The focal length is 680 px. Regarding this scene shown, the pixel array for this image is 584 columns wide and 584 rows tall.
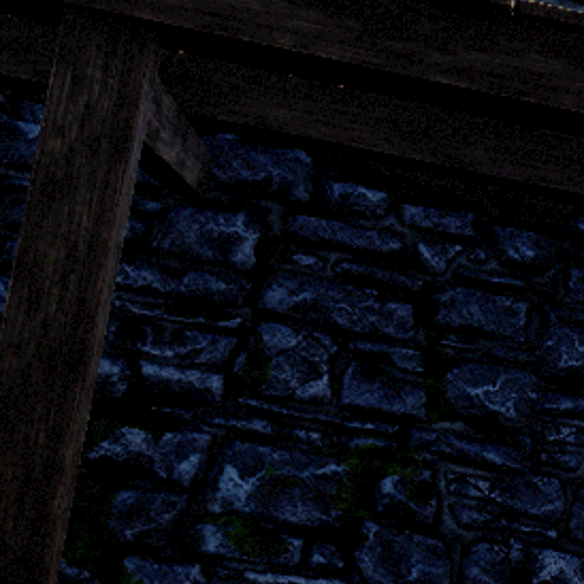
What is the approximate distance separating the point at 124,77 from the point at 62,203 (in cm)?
55

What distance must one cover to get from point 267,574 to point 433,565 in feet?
3.87

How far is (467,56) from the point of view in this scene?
2.67 metres

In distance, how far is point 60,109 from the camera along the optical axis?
2760 mm

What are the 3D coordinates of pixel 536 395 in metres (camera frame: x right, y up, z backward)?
(1.89, -0.80, -5.07)

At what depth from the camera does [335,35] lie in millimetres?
2689

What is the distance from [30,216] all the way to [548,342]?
12.7ft

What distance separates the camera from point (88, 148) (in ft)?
9.07

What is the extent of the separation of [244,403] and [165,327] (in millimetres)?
797

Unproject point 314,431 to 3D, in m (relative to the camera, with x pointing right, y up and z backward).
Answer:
(0.18, -1.02, -4.95)

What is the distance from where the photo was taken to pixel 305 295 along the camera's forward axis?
5.06m

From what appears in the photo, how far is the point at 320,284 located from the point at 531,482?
2.18m

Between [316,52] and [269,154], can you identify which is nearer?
[316,52]

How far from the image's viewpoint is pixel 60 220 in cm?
276

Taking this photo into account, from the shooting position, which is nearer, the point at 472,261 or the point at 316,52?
the point at 316,52

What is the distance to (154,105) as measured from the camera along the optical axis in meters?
3.43

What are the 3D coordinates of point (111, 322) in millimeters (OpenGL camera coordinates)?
(-1262, -225, -5048)

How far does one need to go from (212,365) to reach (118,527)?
4.10 ft

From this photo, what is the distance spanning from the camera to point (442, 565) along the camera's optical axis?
4.78 metres

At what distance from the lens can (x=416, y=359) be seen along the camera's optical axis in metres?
5.07
